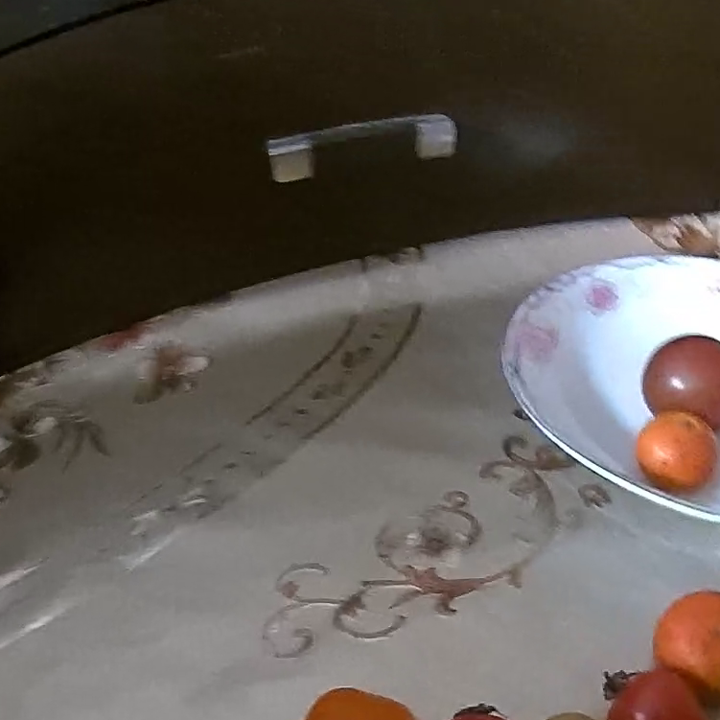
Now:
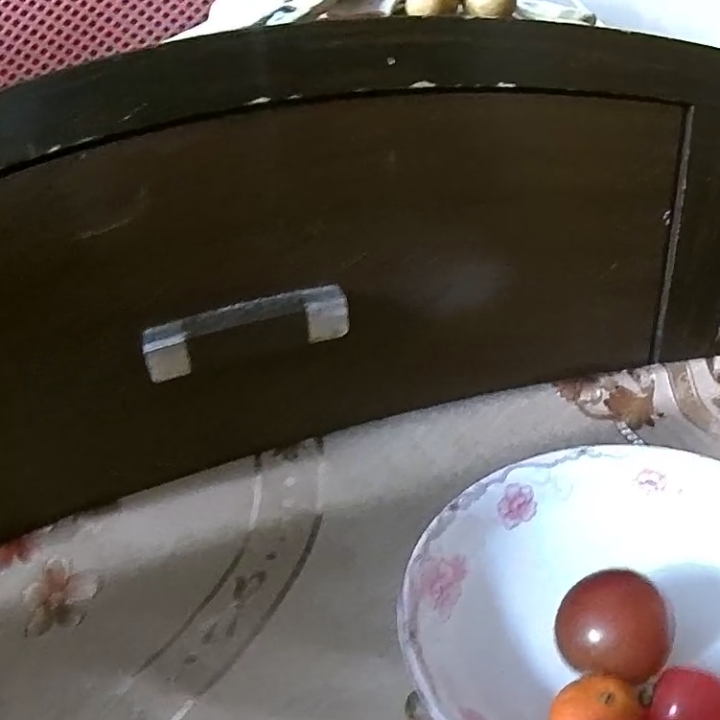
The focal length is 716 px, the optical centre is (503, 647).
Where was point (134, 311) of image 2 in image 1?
[261, 125]
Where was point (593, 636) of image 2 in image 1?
[678, 383]
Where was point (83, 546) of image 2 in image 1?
[195, 330]
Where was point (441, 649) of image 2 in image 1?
[541, 388]
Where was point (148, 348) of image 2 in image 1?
[273, 152]
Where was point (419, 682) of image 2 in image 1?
[524, 404]
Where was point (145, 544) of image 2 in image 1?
[255, 327]
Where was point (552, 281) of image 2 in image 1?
[632, 128]
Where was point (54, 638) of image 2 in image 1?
[164, 402]
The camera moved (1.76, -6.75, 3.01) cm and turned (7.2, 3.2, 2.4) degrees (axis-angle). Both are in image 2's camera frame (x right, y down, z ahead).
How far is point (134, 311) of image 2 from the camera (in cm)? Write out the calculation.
In image 1: (261, 125)
Lens distortion: too large to triangulate
Depth ≈ 25.4 cm
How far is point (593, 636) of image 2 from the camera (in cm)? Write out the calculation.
In image 1: (678, 383)
Lens distortion: too large to triangulate
Depth ≈ 23.8 cm
